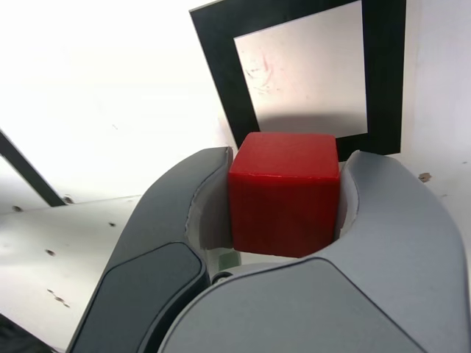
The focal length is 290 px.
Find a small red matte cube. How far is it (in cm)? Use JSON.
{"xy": [283, 174], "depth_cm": 10.2}
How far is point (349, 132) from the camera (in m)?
0.169
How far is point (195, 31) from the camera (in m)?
0.148
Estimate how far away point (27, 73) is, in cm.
17.9
